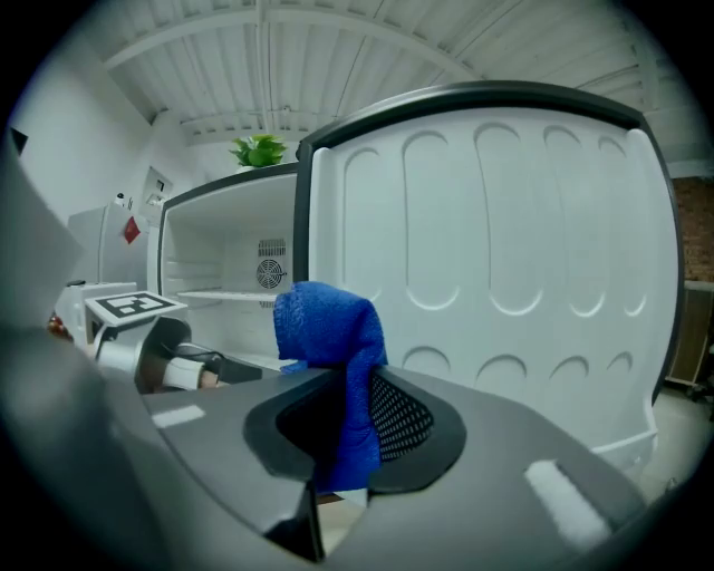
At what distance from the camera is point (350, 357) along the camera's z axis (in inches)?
3.85

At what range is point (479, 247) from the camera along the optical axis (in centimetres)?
10.3

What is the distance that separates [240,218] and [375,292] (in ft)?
1.37

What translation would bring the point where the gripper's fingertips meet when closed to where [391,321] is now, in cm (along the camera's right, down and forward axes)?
(3.3, -2.0, 3.1)

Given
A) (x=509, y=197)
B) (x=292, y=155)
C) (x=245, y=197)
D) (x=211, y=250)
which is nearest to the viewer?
(x=509, y=197)

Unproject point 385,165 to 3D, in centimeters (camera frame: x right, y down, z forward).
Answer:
(2.2, -10.3, 13.2)

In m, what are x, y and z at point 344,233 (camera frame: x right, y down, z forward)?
(-0.015, -0.046, 0.156)

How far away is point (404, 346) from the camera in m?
0.13

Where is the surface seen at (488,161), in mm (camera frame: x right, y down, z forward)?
(95, -90, 91)

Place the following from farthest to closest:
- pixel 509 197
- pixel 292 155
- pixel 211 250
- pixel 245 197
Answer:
pixel 292 155
pixel 211 250
pixel 245 197
pixel 509 197

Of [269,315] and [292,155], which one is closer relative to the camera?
[269,315]

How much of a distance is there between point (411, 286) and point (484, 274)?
5.4 cm

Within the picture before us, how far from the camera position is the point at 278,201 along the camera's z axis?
292 millimetres

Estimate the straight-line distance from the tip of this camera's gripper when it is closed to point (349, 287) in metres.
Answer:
0.07

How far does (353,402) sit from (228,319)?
0.55 metres

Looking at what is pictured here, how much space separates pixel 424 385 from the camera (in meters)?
0.07

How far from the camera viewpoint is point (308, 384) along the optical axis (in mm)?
74

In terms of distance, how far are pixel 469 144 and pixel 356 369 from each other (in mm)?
184

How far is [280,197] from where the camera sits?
27.7 centimetres

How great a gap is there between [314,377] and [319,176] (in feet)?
0.55

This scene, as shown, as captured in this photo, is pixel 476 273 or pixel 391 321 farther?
pixel 391 321

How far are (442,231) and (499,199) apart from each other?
0.05m

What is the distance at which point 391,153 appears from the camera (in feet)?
0.42

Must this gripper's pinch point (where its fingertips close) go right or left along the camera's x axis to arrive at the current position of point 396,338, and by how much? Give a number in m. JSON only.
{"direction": "right", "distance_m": 0.037}

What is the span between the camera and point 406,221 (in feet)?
0.42

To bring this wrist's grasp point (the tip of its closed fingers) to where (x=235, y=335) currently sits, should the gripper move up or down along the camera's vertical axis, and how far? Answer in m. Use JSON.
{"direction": "down", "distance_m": 0.118}

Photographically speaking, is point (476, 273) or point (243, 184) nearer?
point (476, 273)
